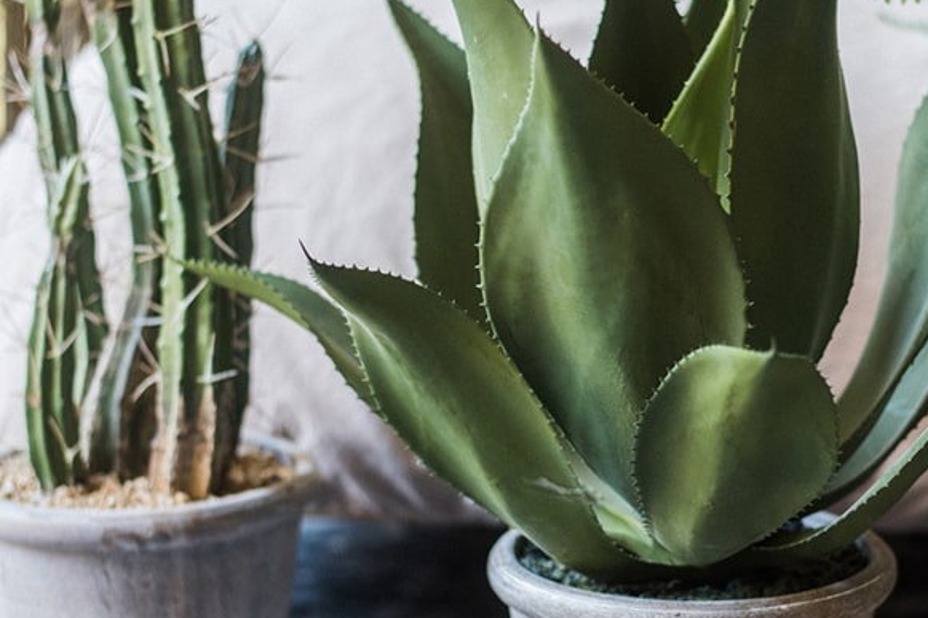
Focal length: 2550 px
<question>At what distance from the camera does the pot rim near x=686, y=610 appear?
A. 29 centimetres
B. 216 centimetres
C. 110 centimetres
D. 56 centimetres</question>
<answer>C.</answer>
